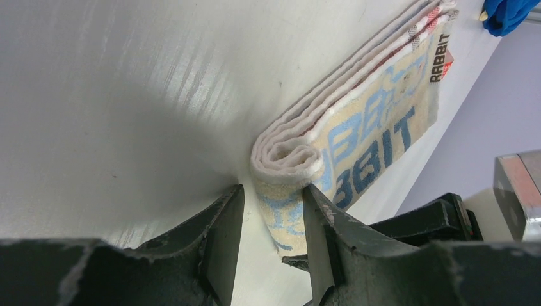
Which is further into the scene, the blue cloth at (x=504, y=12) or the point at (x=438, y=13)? The blue cloth at (x=504, y=12).
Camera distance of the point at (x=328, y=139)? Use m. Approximately 0.168 m.
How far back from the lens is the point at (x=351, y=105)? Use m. Approximately 0.172 m.
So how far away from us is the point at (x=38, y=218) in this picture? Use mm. Approximately 85 mm.
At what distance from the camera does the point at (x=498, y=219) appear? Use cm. Approximately 17.2 cm.
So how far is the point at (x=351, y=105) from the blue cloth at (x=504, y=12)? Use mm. Approximately 389 mm.
